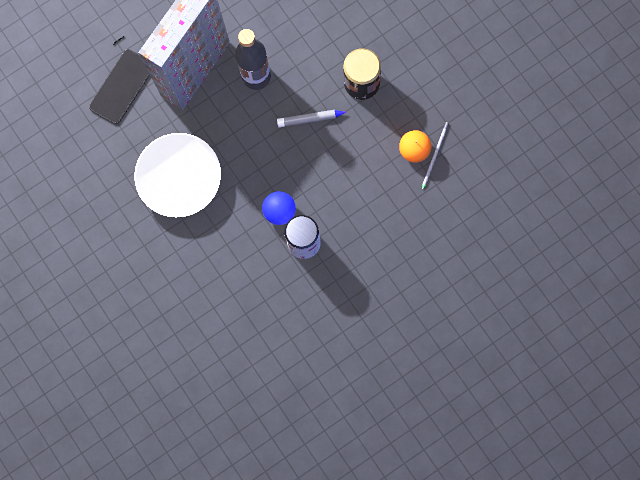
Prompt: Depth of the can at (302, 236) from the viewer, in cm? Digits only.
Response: 228

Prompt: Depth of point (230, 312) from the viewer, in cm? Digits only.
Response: 238

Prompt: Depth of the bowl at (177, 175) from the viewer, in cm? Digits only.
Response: 243

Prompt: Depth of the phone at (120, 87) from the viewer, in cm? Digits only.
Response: 247

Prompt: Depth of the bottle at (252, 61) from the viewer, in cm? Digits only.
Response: 231

